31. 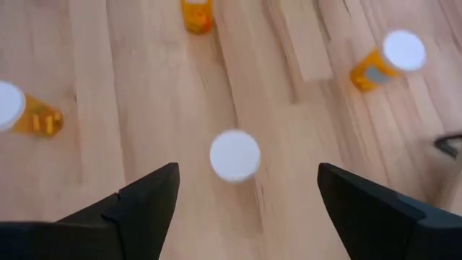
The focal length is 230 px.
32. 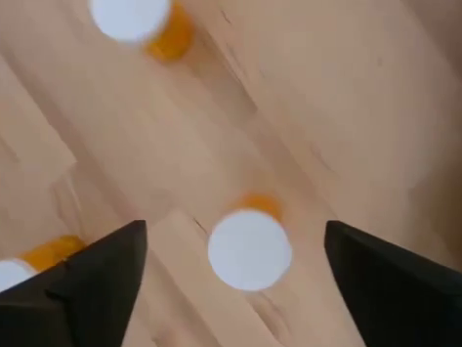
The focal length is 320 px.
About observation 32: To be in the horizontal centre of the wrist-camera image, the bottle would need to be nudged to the right.
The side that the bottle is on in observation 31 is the right.
